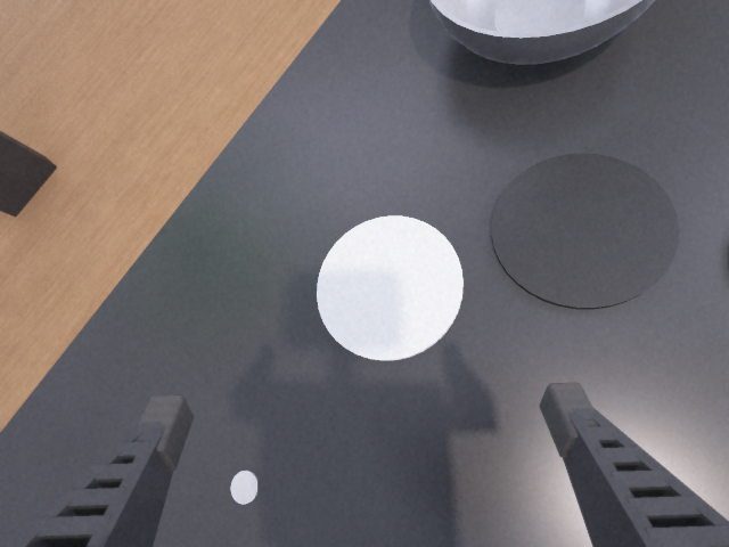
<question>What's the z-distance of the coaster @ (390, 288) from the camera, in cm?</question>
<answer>Approximately 25.2 cm.</answer>
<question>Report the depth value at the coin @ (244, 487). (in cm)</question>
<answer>It's 24.2 cm away.</answer>
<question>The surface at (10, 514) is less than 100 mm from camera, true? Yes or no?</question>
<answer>No.</answer>
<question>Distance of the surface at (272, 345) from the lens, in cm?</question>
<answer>26.7 cm, roughly.</answer>
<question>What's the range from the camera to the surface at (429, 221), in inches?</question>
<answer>Roughly 10.3 in.</answer>
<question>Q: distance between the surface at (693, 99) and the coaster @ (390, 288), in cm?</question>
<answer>They're about 21.2 cm apart.</answer>
